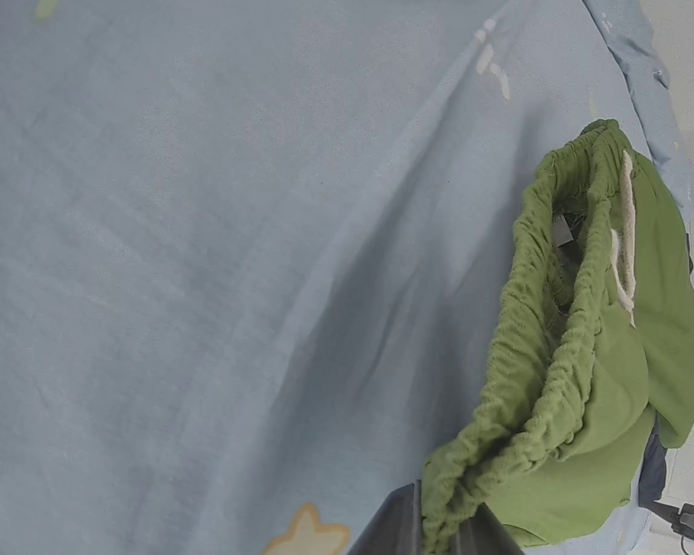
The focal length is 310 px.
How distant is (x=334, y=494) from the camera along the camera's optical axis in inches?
3.57

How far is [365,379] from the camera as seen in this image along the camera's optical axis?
0.336 ft

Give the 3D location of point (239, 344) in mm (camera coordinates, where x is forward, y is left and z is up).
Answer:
(85, 30, -17)

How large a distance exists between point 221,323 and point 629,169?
183 millimetres

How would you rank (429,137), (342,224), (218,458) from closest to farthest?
(218,458)
(342,224)
(429,137)

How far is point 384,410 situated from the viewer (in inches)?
4.11

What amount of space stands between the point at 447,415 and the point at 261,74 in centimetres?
14.2

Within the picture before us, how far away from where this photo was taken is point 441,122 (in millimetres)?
128

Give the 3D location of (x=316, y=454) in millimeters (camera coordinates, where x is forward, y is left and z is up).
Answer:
(91, 12, -54)

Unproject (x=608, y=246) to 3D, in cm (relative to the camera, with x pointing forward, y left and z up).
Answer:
(9.1, -9.5, 1.5)

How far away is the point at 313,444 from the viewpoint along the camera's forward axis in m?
0.090

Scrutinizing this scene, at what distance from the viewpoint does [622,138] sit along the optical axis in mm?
118

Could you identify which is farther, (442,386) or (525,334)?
(442,386)

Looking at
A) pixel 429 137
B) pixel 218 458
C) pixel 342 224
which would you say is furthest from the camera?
pixel 429 137

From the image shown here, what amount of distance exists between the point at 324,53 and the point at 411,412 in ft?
0.448

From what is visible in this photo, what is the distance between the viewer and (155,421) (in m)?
0.071

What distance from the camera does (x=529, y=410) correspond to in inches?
2.84

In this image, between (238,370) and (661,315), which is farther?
(661,315)

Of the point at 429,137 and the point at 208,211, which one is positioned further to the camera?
the point at 429,137

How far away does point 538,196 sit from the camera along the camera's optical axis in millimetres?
111

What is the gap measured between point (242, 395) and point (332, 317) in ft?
0.115

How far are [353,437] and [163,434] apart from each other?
58 mm
